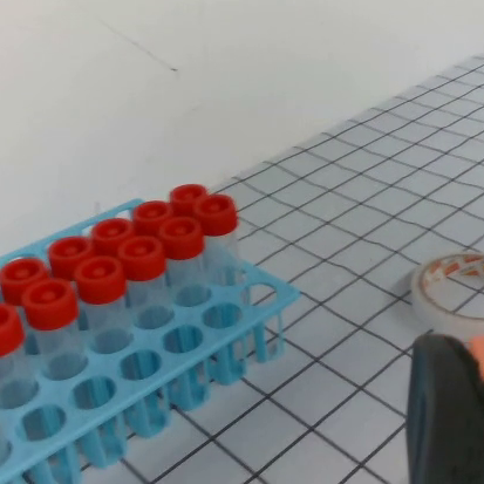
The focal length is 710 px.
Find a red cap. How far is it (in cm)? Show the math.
Position in the image: (50, 302)
Opposite edges: (42, 280), (58, 328)
Apparent size = √((58 − 42)² + (328 − 280)²) = 51 px
Physical size ≈ 3.0 cm
Depth = focal length × physical size / apparent size = 710 × 3.0 / 51 = 41.8 cm
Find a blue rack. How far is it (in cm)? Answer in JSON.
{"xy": [127, 389], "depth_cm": 42.9}
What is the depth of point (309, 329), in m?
0.55
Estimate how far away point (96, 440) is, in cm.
42.5
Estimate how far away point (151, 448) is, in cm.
45.6
